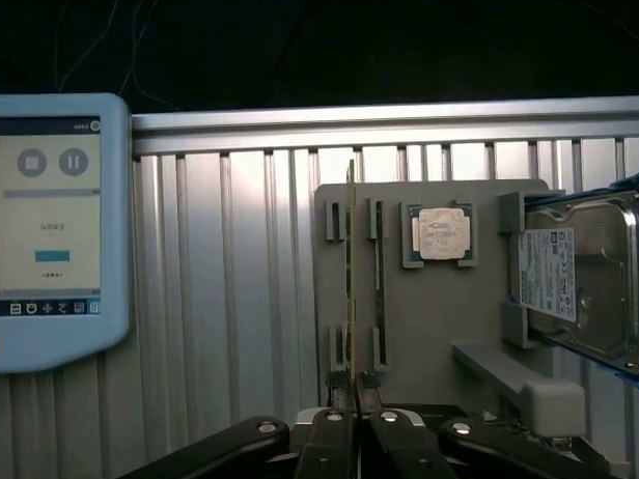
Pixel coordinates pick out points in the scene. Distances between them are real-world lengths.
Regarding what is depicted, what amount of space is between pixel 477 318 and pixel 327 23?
3.535 ft

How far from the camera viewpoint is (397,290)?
359 millimetres

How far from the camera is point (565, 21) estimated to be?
1209 millimetres

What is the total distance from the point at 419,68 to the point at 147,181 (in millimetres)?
1018

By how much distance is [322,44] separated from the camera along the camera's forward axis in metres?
1.172

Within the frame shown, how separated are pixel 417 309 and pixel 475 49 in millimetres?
1094

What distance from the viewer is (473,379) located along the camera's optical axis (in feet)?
1.176

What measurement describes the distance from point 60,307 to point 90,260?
45 mm

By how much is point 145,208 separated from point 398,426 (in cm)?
33.1

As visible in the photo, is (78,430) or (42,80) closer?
(78,430)

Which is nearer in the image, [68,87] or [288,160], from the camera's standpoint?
[288,160]

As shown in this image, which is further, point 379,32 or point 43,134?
point 379,32

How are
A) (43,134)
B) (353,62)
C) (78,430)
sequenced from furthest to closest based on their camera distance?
(353,62), (78,430), (43,134)

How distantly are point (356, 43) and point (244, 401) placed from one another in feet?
3.574

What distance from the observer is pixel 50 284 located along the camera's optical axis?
33.2cm

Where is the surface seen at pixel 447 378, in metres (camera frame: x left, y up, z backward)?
(-0.113, -0.124, -0.358)

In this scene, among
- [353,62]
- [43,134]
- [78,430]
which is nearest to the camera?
[43,134]

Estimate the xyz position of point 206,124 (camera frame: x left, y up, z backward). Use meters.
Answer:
(0.101, 0.103, -0.367)

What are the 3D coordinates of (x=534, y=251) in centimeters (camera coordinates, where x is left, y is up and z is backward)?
(-16.5, -0.9, -31.1)

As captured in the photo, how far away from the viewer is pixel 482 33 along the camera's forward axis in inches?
46.74

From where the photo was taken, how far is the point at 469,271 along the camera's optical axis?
0.359 metres

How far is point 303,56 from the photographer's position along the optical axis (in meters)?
1.171

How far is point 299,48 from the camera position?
3.848 ft
